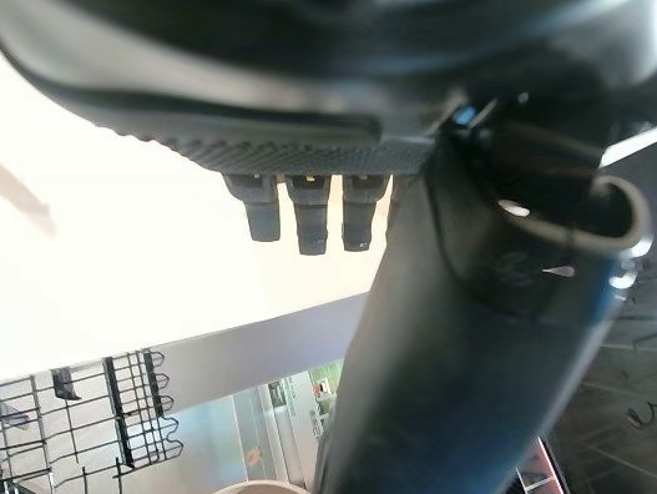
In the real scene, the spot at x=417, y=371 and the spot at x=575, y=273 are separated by 1 inch, point to point.
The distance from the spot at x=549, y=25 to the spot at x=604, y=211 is 1 inch.
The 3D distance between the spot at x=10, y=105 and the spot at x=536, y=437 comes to 7 inches.
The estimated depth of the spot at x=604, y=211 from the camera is 2 inches.
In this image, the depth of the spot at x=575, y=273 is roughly 2 inches.
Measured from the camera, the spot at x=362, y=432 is 3 inches away.
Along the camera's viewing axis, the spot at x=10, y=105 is 6 inches out.
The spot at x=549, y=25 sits 2 inches from the camera.
